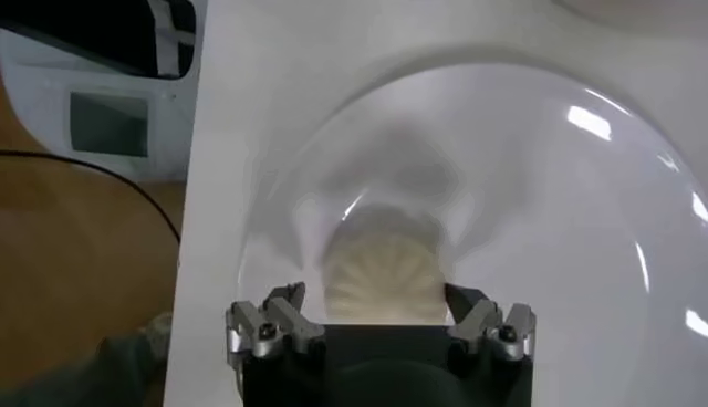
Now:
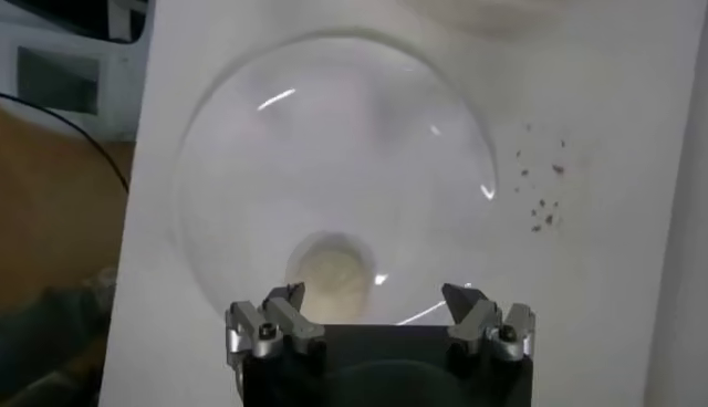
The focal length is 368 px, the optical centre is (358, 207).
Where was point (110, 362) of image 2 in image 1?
out of view
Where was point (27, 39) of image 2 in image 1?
[77, 83]
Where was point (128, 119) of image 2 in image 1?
[179, 158]
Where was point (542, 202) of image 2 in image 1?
out of view
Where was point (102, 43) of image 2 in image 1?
[150, 81]
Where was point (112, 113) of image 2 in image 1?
[162, 153]
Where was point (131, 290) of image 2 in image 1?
out of view
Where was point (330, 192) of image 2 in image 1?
hidden
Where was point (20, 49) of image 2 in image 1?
[72, 94]
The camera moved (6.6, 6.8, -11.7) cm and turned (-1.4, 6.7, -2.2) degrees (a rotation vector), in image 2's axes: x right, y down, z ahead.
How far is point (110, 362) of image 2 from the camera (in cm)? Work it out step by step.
Same point in image 1: out of view, so can't triangulate
Depth ≈ 35.6 cm
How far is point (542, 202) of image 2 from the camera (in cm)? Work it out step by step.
Same point in image 1: out of view, so can't triangulate
Depth ≈ 40.2 cm
